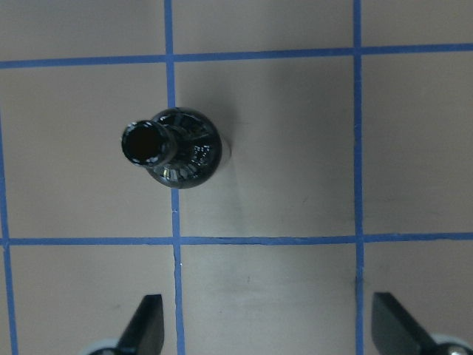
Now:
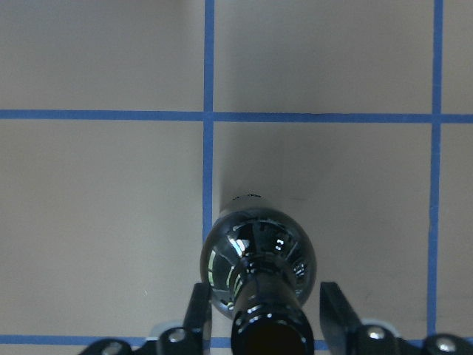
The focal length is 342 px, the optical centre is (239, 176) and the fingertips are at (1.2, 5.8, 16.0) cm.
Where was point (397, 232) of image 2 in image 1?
[328, 148]
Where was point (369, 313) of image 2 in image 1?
[306, 215]
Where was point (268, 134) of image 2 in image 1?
[218, 70]
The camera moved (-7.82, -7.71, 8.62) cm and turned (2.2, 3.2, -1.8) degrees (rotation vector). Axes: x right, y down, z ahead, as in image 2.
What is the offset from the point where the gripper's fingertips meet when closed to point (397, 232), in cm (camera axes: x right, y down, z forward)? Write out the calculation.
Same point in image 1: (328, 148)
Lens distortion: small
With the camera's turn undone = (328, 148) rotated by (-2.2, -3.2, 1.8) degrees = (308, 164)
Shift in x = 308 - 397 = -89 px
Pixels from centre = 308 - 239 = 69 px
Depth = (focal length * move right - pixels from centre * move ahead) / shift = (342 * (-7.82) - 69 * 8.62) / (-89) = (-2674.44 - 594.78) / (-89) = -3269.22 / (-89) = 36.7 cm
Right of the camera = (x - centre x) * depth / focal length = (397 - 239) * 36.7 / 342 = 17.0 cm
Down from the camera = (y - centre y) * depth / focal length = (232 - 176) * 36.7 / 342 = 6.0 cm
Offset = (right, down, depth) - fingertips = (17.0, 6.0, 36.7) - (1.2, 5.8, 16.0) = (15.8, 0.2, 20.7) cm
Between the fingers? no
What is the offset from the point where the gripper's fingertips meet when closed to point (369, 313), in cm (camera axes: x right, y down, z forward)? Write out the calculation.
Same point in image 1: (306, 215)
Lens distortion: small
With the camera's turn undone = (306, 215) rotated by (-2.2, -3.2, 1.8) degrees = (285, 230)
Shift in x = 285 - 369 = -84 px
Pixels from centre = 285 - 239 = 46 px
Depth = (focal length * move right - pixels from centre * move ahead) / shift = (342 * (-7.82) - 46 * 8.62) / (-84) = (-2674.44 - 396.52) / (-84) = -3070.96 / (-84) = 36.6 cm
Right of the camera = (x - centre x) * depth / focal length = (369 - 239) * 36.6 / 342 = 13.9 cm
Down from the camera = (y - centre y) * depth / focal length = (313 - 176) * 36.6 / 342 = 14.7 cm
Offset = (right, down, depth) - fingertips = (13.9, 14.7, 36.6) - (1.2, 5.8, 16.0) = (12.7, 8.9, 20.6) cm
Between the fingers? no
